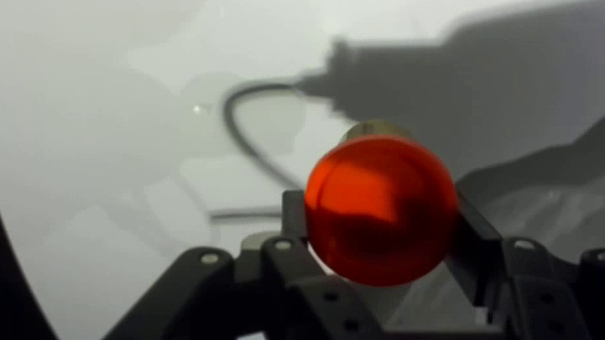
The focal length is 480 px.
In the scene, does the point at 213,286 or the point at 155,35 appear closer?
the point at 213,286

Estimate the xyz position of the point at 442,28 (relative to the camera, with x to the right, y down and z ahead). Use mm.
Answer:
(78, -80, 269)

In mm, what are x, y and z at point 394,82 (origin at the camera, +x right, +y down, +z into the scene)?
(55, -52, 285)

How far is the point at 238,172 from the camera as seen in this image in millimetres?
328

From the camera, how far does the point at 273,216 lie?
1.111 feet

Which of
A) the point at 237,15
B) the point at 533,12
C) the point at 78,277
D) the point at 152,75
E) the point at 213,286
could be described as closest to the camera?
the point at 213,286

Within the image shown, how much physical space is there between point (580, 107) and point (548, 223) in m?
0.07

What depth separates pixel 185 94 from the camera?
31.0 centimetres

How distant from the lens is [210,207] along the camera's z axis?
344 millimetres

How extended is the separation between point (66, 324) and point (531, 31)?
0.42 meters

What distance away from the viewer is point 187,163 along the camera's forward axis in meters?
0.33

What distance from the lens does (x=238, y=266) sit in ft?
0.41

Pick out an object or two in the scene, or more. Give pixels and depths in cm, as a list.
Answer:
- lid (389, 243): 15.8 cm
- white plate (597, 212): 28.8 cm

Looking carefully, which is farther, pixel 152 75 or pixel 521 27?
pixel 152 75

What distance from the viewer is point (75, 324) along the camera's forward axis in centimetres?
41.6

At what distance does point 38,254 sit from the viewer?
0.39 metres

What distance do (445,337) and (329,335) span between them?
2.6cm

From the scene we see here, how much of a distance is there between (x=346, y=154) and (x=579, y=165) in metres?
0.20
